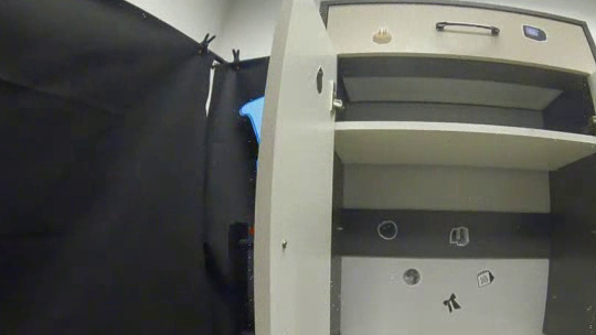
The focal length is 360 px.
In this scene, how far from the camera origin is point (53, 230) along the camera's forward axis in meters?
0.649

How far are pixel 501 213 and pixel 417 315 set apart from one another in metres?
0.319

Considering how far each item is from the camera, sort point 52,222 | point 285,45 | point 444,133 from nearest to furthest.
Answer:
point 285,45 < point 444,133 < point 52,222

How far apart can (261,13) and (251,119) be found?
1.003 meters

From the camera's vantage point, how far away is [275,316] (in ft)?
0.849

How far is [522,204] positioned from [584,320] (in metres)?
0.330

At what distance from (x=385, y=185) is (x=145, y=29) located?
33.63 inches

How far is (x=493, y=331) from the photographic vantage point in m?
0.600

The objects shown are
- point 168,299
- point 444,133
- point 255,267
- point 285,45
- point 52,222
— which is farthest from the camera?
point 168,299

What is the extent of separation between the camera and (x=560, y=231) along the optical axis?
1.896ft

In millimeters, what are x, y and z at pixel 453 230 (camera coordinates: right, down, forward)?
(329, 145, 687)

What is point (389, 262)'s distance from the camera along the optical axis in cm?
69.9

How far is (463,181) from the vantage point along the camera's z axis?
2.338ft

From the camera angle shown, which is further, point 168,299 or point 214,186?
point 214,186

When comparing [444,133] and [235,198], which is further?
[235,198]

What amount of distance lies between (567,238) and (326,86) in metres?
0.563

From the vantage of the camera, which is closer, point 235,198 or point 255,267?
point 255,267

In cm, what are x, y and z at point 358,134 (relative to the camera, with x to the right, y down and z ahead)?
(9.4, -6.1, 56.0)

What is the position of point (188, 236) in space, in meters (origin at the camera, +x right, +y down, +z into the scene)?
(-0.339, 0.222, 1.022)

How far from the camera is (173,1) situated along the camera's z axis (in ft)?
4.696

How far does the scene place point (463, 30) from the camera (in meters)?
0.532

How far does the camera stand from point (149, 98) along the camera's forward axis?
0.950m

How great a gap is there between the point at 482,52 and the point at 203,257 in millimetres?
985
